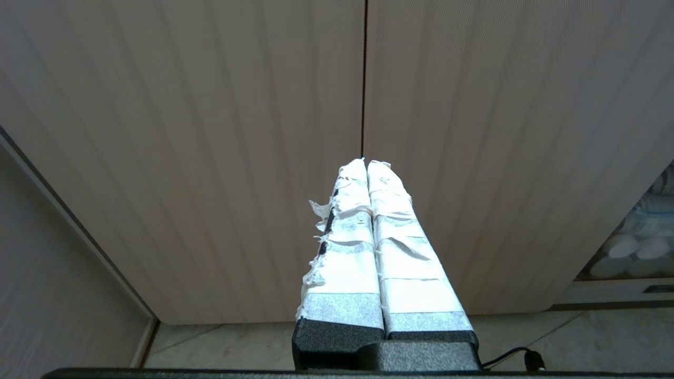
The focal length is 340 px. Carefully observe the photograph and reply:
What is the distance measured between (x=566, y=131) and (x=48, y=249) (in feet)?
2.375

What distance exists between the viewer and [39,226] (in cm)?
48.6

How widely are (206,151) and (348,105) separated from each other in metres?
0.175

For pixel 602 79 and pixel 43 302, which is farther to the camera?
pixel 43 302

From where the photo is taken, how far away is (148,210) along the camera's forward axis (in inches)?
18.43

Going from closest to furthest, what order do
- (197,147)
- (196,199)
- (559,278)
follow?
1. (197,147)
2. (196,199)
3. (559,278)

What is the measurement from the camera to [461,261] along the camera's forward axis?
584 mm

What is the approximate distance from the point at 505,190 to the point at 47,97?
55.2 centimetres

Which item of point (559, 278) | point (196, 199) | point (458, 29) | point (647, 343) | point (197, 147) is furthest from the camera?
point (647, 343)

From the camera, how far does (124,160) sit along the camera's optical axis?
40.7 centimetres

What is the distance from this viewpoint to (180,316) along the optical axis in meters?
0.686

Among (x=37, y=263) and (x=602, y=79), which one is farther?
(x=37, y=263)

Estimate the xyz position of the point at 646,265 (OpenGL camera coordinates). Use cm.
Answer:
(65.1, -14.9, -70.7)

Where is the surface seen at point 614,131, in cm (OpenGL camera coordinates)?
(33.2, 7.5, -40.4)

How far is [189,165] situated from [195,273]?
0.792 ft

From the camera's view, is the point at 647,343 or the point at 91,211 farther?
the point at 647,343

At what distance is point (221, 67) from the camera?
13.12 inches

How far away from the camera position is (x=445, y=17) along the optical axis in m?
0.310

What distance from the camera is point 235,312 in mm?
680

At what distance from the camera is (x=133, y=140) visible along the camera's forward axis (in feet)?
1.274

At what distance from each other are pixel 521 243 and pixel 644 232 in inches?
11.76

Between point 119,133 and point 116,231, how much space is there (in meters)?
0.189

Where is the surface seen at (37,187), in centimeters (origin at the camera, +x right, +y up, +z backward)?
(-41.9, 0.9, -47.4)
